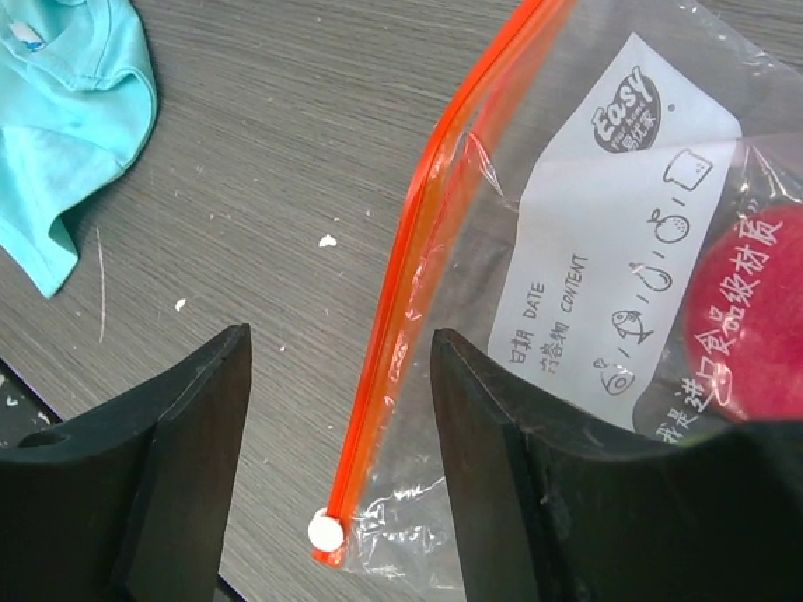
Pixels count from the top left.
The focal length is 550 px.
Project the fingertip-to-red fruit vector onto the approach axis: how long is it? -> 0.009 metres
How far apart sideways are the gripper tips and the red fruit, and in what direction? -> right by 0.111 metres
What forward advance puts the fingertips level with the bag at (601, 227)? -> 0.030 metres
Which side would I find the bag on relative to my fingers, left or right? -> right
